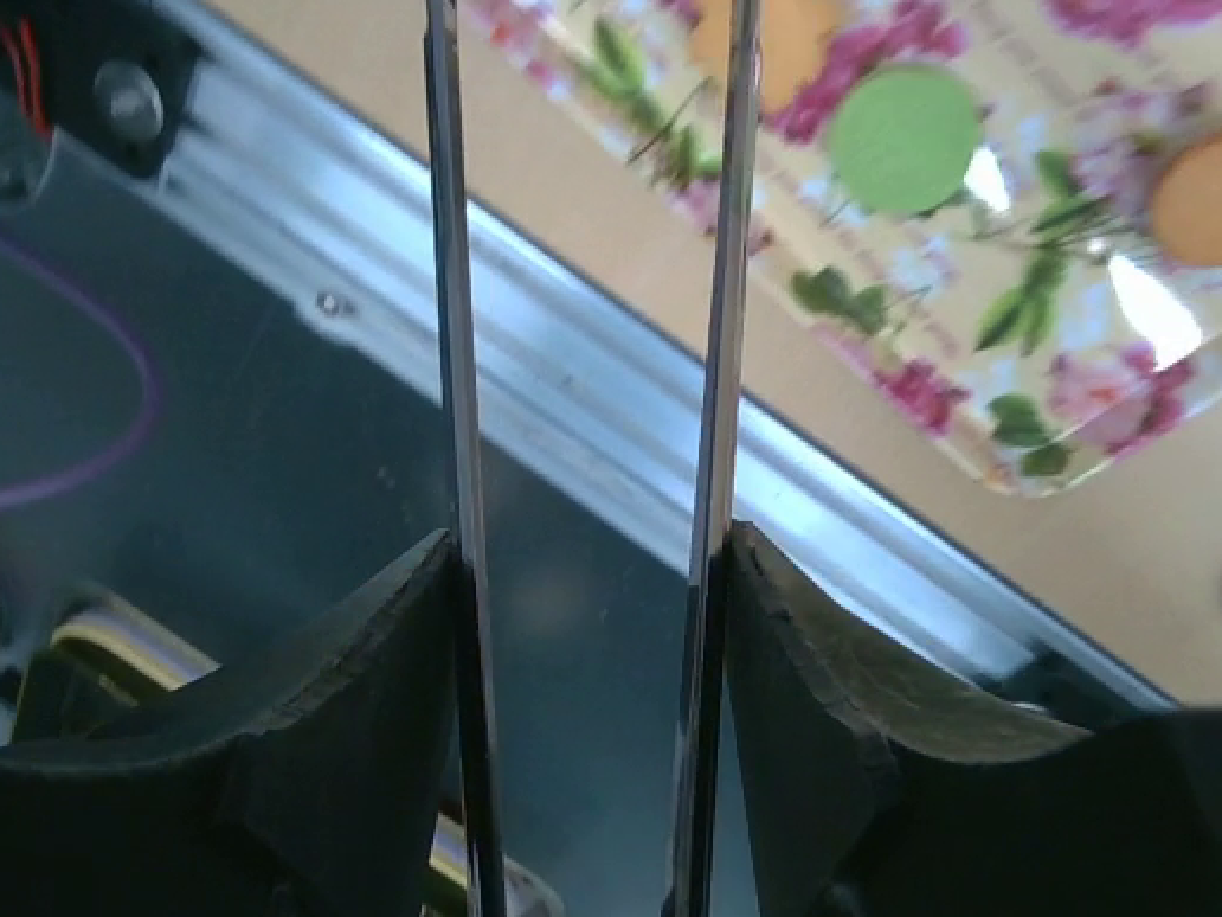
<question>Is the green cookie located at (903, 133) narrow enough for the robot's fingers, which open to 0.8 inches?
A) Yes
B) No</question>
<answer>B)</answer>
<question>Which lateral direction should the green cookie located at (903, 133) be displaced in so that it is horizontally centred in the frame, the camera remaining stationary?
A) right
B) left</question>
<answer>B)</answer>
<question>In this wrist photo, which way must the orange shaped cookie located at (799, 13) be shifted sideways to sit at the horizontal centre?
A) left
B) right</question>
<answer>A)</answer>
